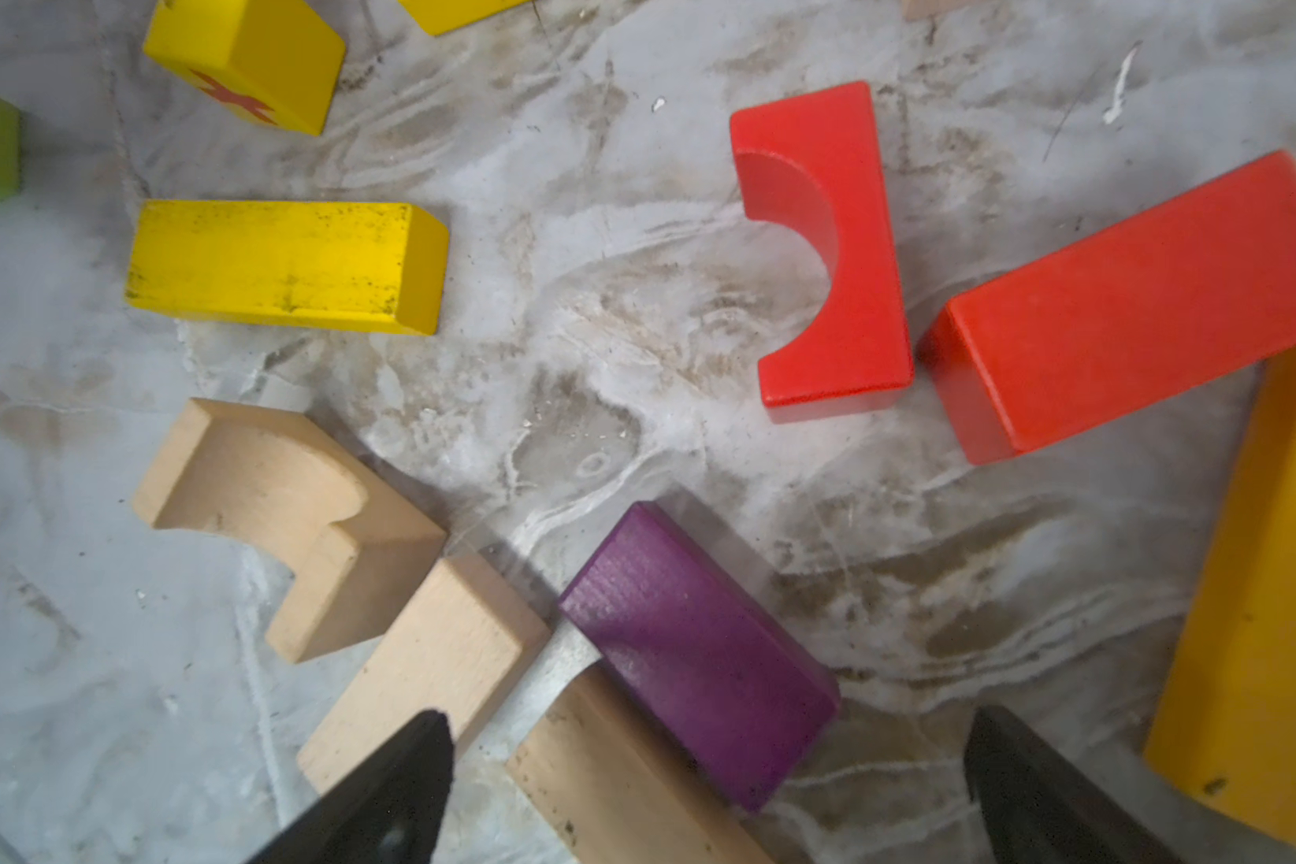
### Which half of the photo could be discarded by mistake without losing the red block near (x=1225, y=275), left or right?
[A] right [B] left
[B] left

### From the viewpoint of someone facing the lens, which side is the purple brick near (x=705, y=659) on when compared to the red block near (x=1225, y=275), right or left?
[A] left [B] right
[B] right

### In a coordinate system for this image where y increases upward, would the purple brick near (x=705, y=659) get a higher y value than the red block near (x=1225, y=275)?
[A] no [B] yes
[A] no

